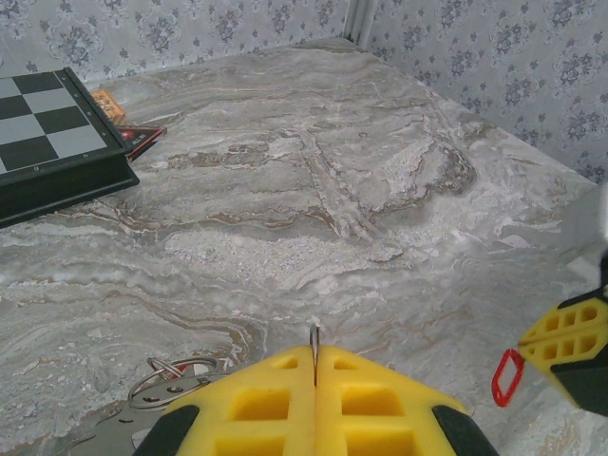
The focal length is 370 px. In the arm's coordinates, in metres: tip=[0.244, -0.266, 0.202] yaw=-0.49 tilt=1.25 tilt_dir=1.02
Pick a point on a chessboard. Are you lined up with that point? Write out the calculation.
Chessboard: pixel (62, 149)
Spot straight below the gripper: below the image
Offset right in the image: about -0.209 m
Offset up in the image: about 0.248 m
Image right, in the arm's axes = (cos(yaw), sin(yaw)) = (cos(-0.49), sin(-0.49)) = (0.882, -0.471)
Image up, in the arm's axes = (-sin(yaw), cos(yaw)) = (0.471, 0.882)
Move = offset right * image right + offset up * image up = -0.209 * (0.882, -0.471) + 0.248 * (0.471, 0.882) = (-0.068, 0.317) m
New position = tip + move = (0.244, -0.266) + (-0.068, 0.317) = (0.176, 0.051) m
Distance to move = sqrt((-0.068)^2 + 0.317^2) = 0.324 m
Lined up (within 0.02 m)? 0.324 >= 0.02, so no
